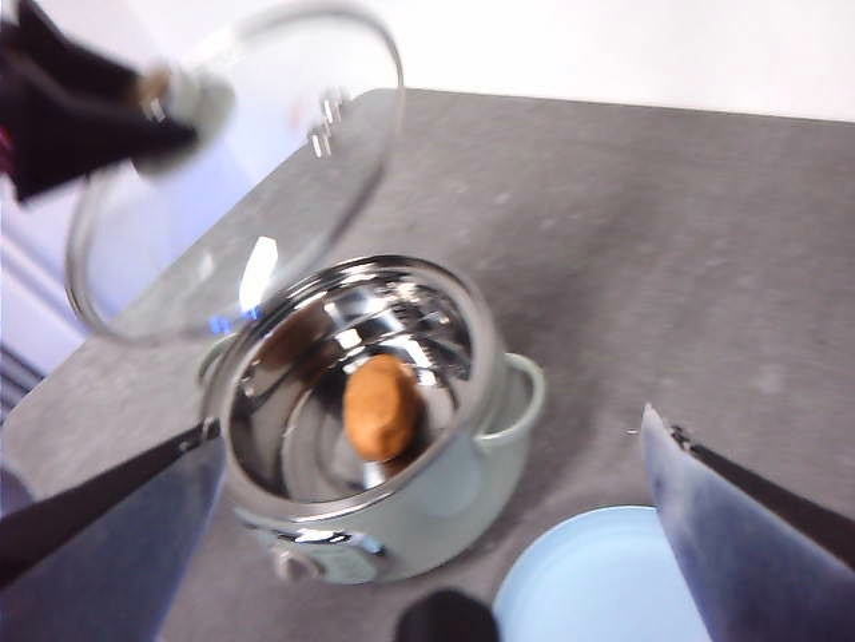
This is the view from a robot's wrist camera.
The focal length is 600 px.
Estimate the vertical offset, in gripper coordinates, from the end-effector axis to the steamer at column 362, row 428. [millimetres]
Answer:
down by 167 mm
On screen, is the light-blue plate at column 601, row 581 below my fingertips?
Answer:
yep
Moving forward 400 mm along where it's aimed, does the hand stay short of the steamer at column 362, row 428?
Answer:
nope
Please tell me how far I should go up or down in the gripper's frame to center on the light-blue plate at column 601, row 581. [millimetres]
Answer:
down by 251 mm
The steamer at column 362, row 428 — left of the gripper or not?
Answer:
yep
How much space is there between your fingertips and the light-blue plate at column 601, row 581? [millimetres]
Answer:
348 mm
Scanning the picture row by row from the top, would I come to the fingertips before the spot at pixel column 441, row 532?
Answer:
yep
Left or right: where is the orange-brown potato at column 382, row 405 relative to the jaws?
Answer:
left
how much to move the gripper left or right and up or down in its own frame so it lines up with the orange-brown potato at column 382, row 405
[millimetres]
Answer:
left by 41 mm and down by 153 mm
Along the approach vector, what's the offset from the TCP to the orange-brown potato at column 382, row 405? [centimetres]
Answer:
28.5 cm
